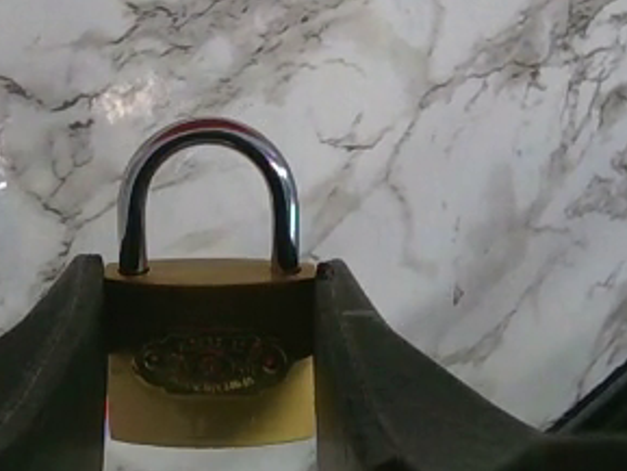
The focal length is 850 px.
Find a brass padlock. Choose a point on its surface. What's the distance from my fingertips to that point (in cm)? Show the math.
Where the fingertips would meet: pixel (216, 276), depth ≈ 14.9 cm
Brass padlock: pixel (211, 341), depth ≈ 14.3 cm
Ahead = object depth − fingertip depth = 14.3 − 14.9 = -0.6 cm
Right of the fingertips ≈ -0.1 cm
Down from the fingertips ≈ 1.0 cm
Distance = √(ahead² + right² + down²) = √((-0.6)² + (-0.1)² + 1.0²) = 1.2 cm
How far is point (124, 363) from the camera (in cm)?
14.4
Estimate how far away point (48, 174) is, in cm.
21.6
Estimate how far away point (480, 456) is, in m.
0.07
